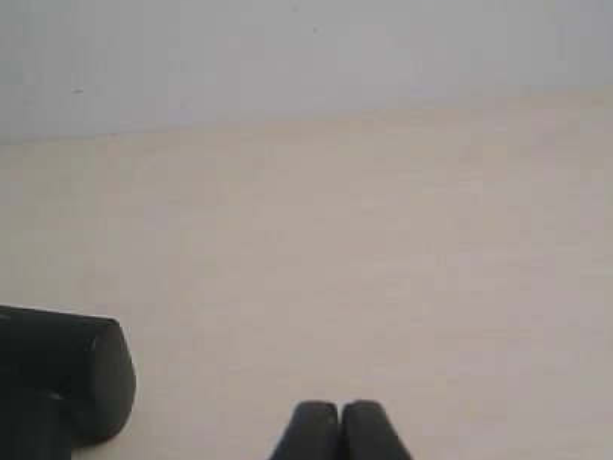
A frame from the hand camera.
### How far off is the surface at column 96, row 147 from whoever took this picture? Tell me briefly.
Around 681 millimeters.

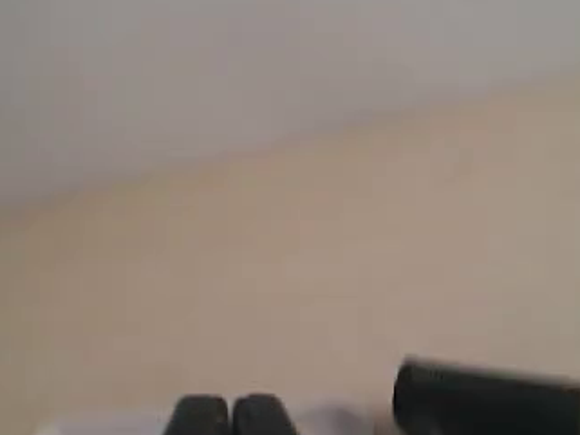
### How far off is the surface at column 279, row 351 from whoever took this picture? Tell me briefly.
Around 616 millimeters.

